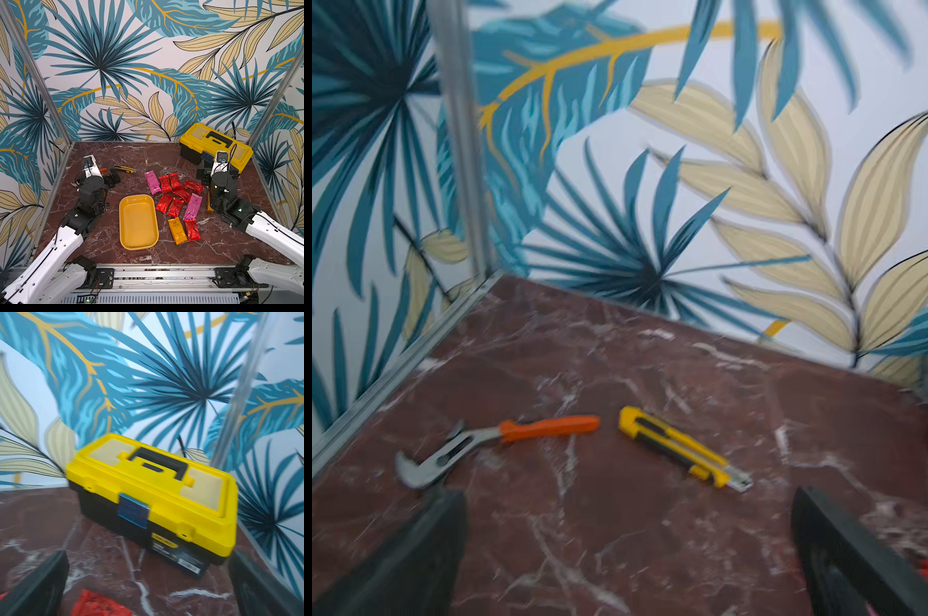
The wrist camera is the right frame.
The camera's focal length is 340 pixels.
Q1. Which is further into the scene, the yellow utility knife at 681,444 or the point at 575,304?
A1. the point at 575,304

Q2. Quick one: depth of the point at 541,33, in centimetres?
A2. 42.3 cm

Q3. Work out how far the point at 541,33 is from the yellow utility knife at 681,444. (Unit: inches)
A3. 19.3 in

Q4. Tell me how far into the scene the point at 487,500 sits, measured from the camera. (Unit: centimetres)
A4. 33.8 cm

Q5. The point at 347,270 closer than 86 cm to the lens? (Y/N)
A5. Y

